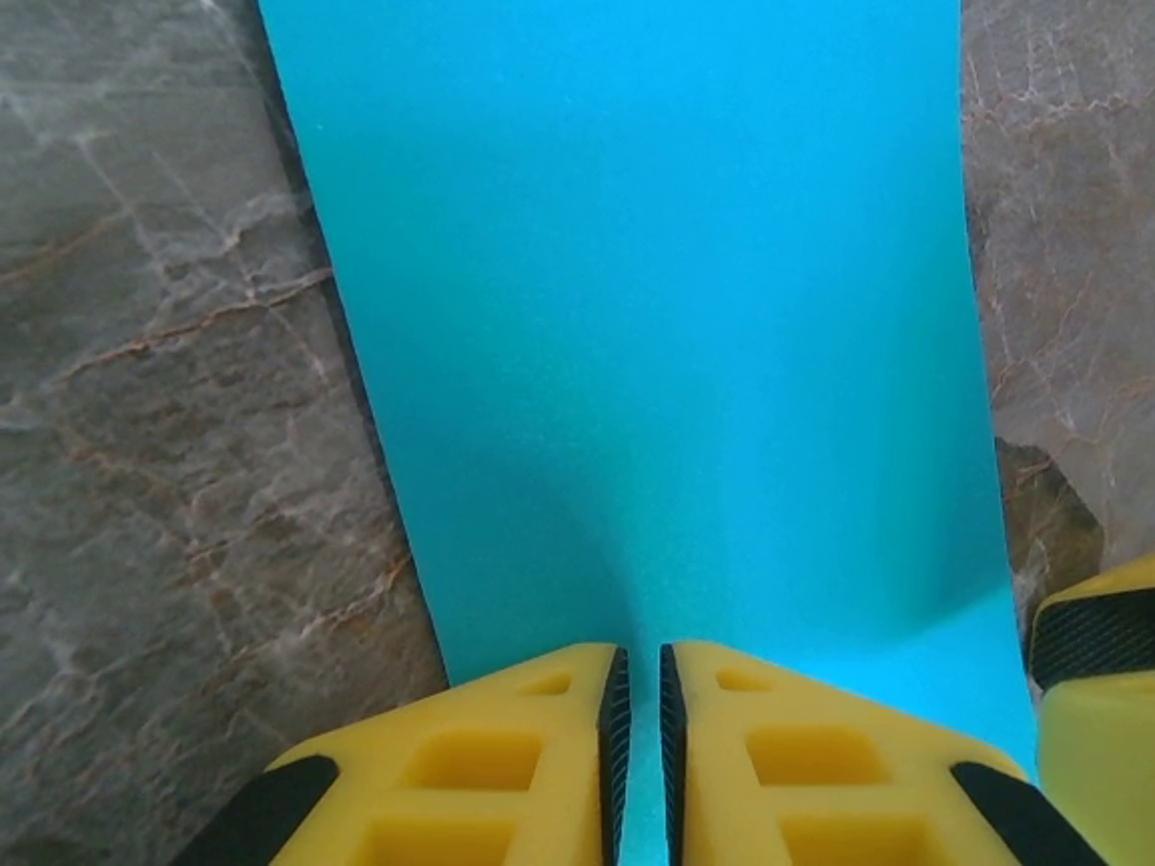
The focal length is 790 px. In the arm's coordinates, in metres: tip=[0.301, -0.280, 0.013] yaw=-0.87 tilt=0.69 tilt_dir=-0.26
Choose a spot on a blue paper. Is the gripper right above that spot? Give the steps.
Blue paper: pixel (630, 153)
Spot straight below the gripper: (630, 670)
Offset right in the image ≈ 0.000 m
Offset up in the image ≈ 0.062 m
Image right, in the arm's axes = (cos(yaw), sin(yaw)) = (cos(-0.87), sin(-0.87)) = (0.645, -0.764)
Image up, in the arm's axes = (-sin(yaw), cos(yaw)) = (0.764, 0.645)
Move = offset right × image right + offset up × image up = 0.000 × (0.645, -0.764) + 0.062 × (0.764, 0.645) = (0.047, 0.040) m
Goal = tip + move = (0.301, -0.280) + (0.047, 0.040) = (0.348, -0.240) m
Length of the move = √(0.047² + 0.040²) = 0.062 m
Lined up (within 0.02 m)? 0.062 ≥ 0.02, so no
